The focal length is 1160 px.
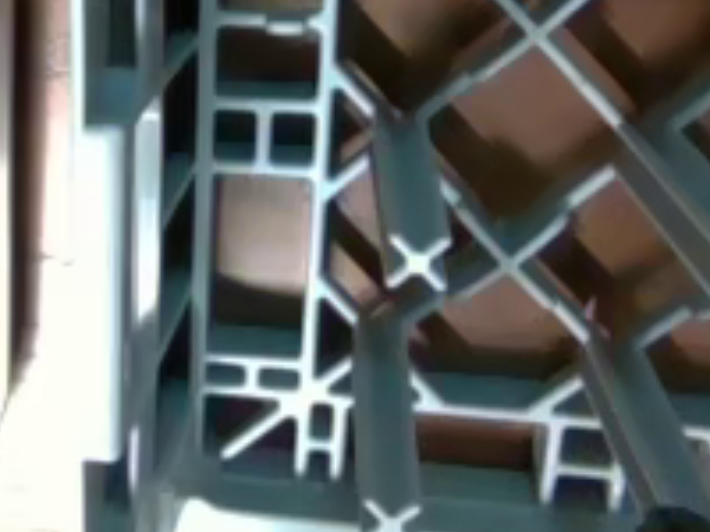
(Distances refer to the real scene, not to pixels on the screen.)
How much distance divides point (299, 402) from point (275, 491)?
25mm

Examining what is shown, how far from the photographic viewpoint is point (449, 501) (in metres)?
0.311

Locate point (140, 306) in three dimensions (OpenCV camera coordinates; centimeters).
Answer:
(-4.1, 0.8, 22.0)

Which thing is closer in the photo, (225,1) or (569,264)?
(225,1)

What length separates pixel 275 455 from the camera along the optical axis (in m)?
0.313

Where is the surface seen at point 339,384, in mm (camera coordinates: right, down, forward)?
(-5, 30, 302)

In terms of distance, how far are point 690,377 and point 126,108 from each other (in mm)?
177

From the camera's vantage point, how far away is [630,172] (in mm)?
266

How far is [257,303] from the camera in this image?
1.005 feet

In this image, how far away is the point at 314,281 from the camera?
293mm

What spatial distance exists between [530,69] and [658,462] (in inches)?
3.61

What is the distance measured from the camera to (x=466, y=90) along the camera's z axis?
272 mm

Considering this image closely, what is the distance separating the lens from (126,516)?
0.230 m

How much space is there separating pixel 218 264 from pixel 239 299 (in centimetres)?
1.1

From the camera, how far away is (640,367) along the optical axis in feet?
0.935

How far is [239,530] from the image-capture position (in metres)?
0.301

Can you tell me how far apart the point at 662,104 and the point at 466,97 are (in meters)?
0.042

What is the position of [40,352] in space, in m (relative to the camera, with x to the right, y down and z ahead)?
(-0.086, 0.025, 0.313)

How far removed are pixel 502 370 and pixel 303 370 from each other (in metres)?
0.051
